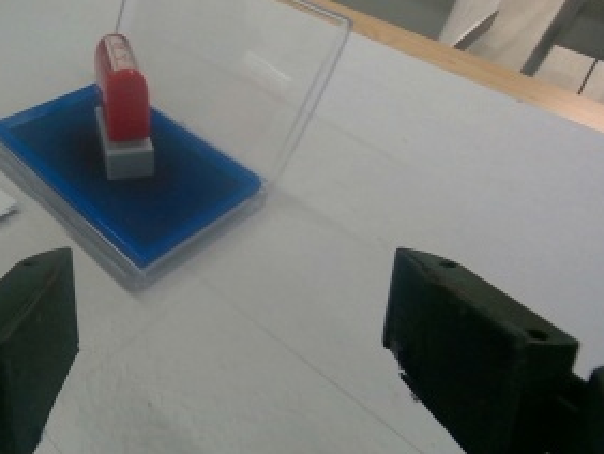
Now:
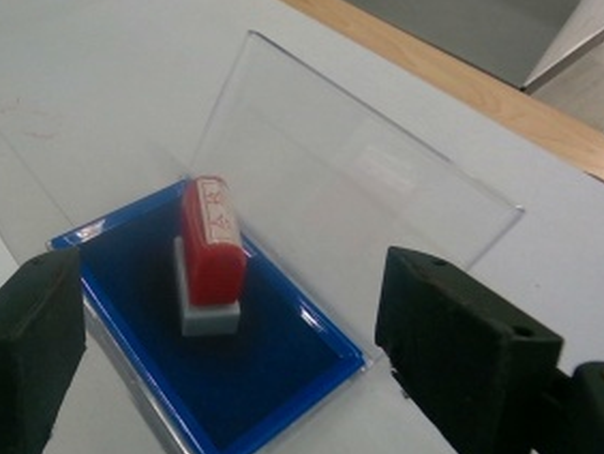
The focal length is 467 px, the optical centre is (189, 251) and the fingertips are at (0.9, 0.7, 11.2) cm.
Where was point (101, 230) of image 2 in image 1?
[30, 117]
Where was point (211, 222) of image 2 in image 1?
[116, 58]
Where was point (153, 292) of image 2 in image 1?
[81, 154]
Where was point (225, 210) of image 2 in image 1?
[128, 52]
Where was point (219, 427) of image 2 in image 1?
[143, 233]
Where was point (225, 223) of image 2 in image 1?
[129, 59]
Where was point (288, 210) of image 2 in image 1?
[194, 99]
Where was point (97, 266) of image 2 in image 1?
[29, 141]
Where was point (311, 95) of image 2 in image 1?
out of view
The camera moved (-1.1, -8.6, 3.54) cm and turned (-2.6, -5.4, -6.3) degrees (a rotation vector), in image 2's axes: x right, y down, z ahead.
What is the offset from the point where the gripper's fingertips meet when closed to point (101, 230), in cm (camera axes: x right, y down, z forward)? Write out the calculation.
In image 1: (30, 117)
Lens distortion: small
Corrected for the turn = (30, 117) rotated by (2.6, 5.4, 6.3) degrees = (92, 83)
Parallax in y = 83 - 230 = -147 px
Pixels from centre = 83 - 251 = -168 px
Depth = (focal length · move down - pixels from centre · move ahead) / parallax = (467 · (-8.6) - (-168) · 3.54) / (-147) = (-4016.2 - (-594.72)) / (-147) = -3421.48 / (-147) = 23.3 cm
Right of the camera = (x - centre x) · depth / focal length = (101 - 189) · 23.3 / 467 = -4.4 cm
Down from the camera = (y - centre y) · depth / focal length = (230 - 251) · 23.3 / 467 = -1.0 cm
From the fingertips = (right, down, depth) - fingertips = (-4.4, -1.0, 23.3) - (0.9, 0.7, 11.2) = (-5.3, -1.7, 12.1) cm
Between the fingers? no
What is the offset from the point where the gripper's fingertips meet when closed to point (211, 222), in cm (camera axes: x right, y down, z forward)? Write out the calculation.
In image 1: (116, 58)
Lens distortion: small
Corrected for the turn = (116, 58) rotated by (2.6, 5.4, 6.3) degrees = (182, 30)
Parallax in y = 30 - 222 = -192 px
Pixels from centre = 30 - 251 = -221 px
Depth = (focal length · move down - pixels from centre · move ahead) / parallax = (467 · (-8.6) - (-221) · 3.54) / (-192) = (-4016.2 - (-782.34)) / (-192) = -3233.86 / (-192) = 16.8 cm
Right of the camera = (x - centre x) · depth / focal length = (211 - 189) · 16.8 / 467 = 0.8 cm
Down from the camera = (y - centre y) · depth / focal length = (222 - 251) · 16.8 / 467 = -1.0 cm
From the fingertips = (right, down, depth) - fingertips = (0.8, -1.0, 16.8) - (0.9, 0.7, 11.2) = (-0.1, -1.7, 5.6) cm
Between the fingers? no
